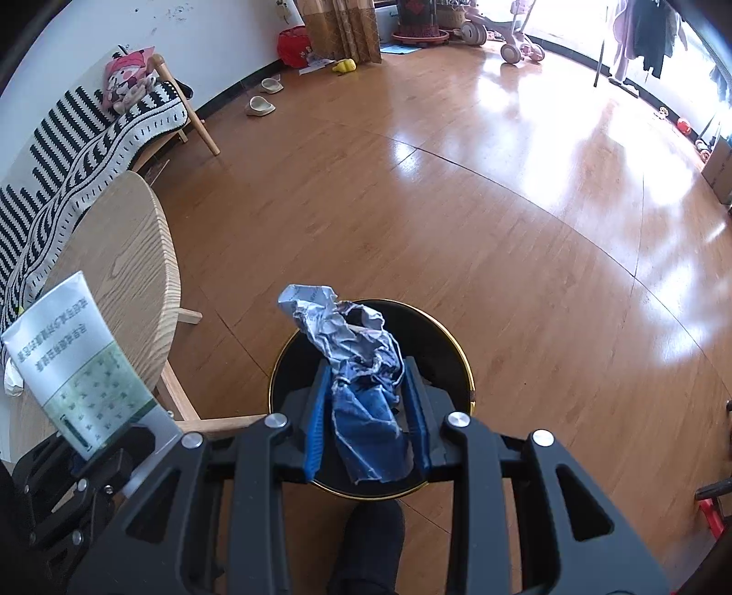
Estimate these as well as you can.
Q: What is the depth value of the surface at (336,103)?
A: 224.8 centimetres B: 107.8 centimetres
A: B
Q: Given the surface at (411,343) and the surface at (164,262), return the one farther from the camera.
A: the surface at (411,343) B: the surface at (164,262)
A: A
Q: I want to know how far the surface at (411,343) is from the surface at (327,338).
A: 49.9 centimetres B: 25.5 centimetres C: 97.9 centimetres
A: B
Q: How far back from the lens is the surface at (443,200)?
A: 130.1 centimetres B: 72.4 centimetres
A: B
